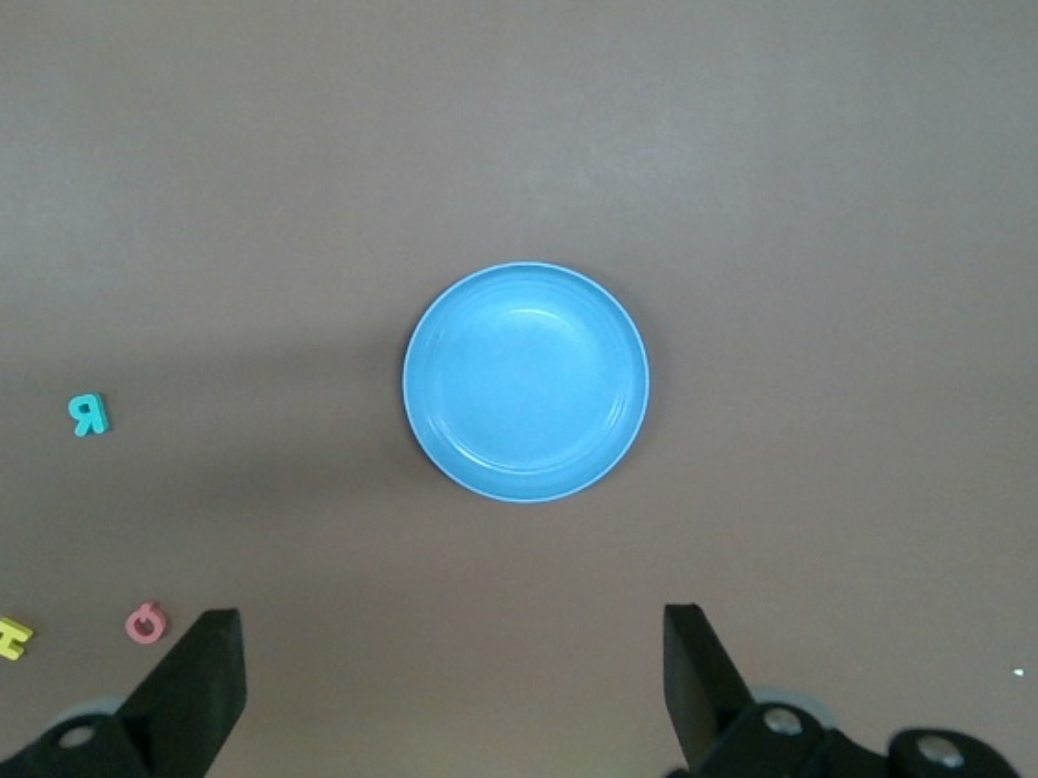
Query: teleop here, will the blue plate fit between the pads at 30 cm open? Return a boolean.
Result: true
